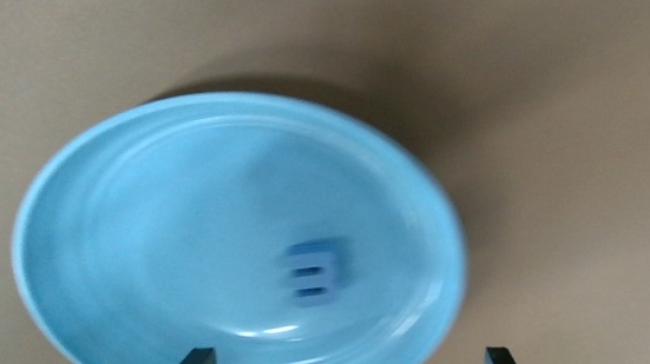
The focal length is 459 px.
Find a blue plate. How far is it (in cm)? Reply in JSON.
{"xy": [72, 285], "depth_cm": 21.2}
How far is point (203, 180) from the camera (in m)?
0.204
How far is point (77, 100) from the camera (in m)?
0.185
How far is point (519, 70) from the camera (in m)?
0.198
